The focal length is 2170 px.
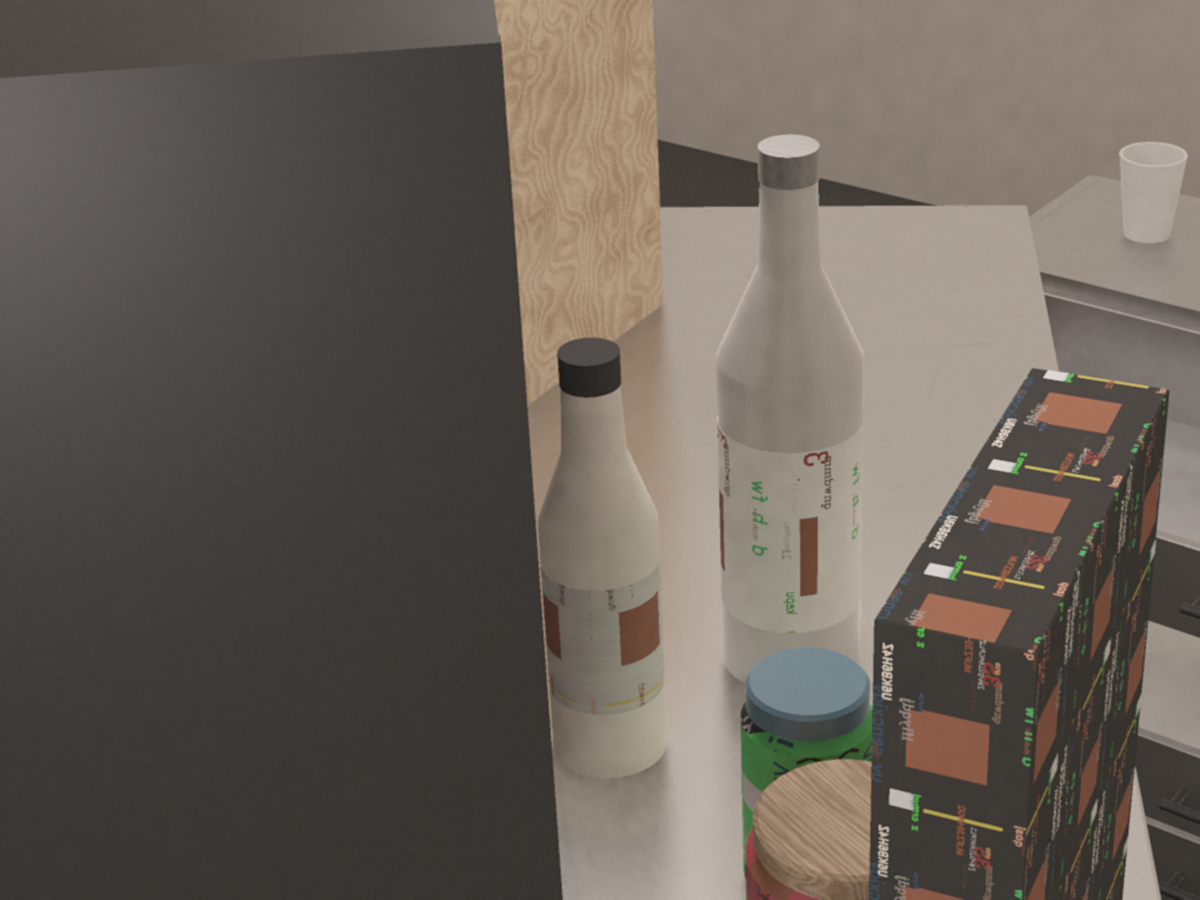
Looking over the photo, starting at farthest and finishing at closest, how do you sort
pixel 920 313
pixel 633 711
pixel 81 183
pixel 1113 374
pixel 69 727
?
pixel 1113 374 > pixel 920 313 > pixel 633 711 > pixel 69 727 > pixel 81 183

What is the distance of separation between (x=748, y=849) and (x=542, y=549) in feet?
0.673

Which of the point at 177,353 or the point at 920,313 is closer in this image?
the point at 177,353

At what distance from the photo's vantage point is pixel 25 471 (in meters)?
0.690

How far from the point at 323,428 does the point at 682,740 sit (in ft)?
1.626

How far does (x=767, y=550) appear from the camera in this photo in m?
1.131

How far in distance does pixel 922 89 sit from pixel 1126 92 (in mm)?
384

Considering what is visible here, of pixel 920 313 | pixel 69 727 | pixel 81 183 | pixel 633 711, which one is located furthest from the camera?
pixel 920 313

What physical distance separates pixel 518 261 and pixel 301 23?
76.6cm

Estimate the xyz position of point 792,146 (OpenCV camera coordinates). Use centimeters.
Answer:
(9.4, -14.8, 105.7)

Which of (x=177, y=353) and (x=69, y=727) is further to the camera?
(x=69, y=727)

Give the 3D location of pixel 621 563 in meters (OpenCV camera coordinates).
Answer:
(0.010, 0.055, 1.055)

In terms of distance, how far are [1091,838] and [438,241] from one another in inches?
15.21

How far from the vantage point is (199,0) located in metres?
0.685

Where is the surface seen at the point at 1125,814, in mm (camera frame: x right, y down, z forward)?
(228, 158, 939)

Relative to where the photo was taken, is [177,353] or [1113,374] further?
[1113,374]

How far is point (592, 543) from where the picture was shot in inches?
41.28

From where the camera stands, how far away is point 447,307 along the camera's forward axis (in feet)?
2.211

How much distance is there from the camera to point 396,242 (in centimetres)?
66.2

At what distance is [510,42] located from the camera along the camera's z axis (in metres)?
1.359

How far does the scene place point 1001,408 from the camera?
144.2 centimetres

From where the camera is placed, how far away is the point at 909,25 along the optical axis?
12.182 ft

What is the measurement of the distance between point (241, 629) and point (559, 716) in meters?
0.408
